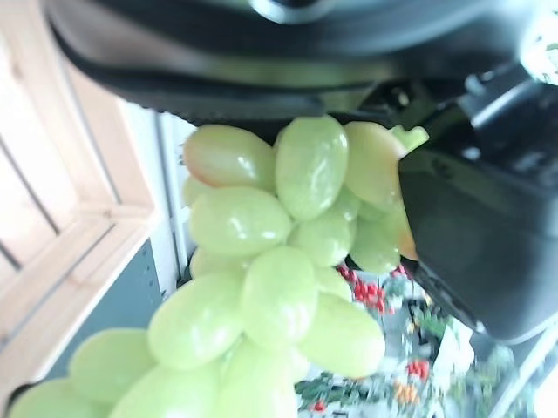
the spot at pixel column 167, row 66 depth:
51 millimetres
shallower of the spot at pixel column 238, row 46 and the spot at pixel column 309, row 150:
the spot at pixel column 238, row 46
camera depth of the spot at pixel column 206, row 282:
71 millimetres
